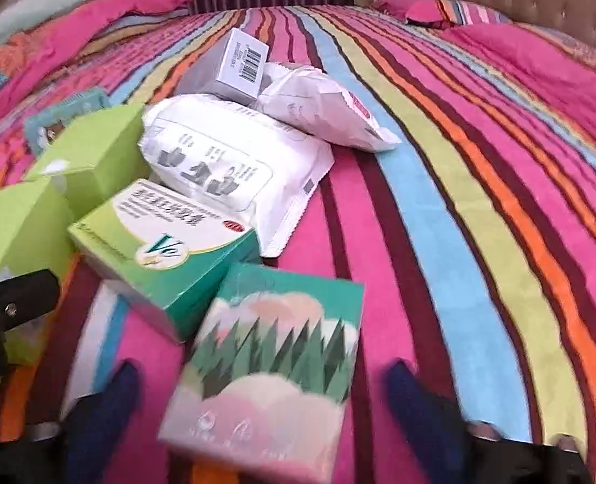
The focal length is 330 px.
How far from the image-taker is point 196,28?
0.742 metres

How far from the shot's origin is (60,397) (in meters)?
0.101

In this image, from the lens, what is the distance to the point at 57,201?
136mm

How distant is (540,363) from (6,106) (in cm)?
79.1

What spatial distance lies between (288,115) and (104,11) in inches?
33.97

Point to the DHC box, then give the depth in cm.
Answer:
[5, 241], 10.2 cm

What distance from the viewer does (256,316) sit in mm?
104

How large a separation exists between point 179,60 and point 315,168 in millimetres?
394

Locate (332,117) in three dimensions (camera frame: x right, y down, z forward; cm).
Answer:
(1.9, -6.6, 16.8)

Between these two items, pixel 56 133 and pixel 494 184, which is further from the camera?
pixel 56 133

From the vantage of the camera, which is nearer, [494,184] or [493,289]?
[493,289]

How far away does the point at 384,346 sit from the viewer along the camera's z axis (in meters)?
0.122

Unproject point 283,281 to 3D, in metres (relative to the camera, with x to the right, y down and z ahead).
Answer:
(-0.005, 0.013, 0.114)

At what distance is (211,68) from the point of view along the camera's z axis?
0.186m

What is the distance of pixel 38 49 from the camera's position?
0.476m

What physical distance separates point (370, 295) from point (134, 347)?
0.334 ft

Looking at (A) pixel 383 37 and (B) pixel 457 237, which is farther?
(A) pixel 383 37

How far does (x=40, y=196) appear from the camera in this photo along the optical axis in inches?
4.82
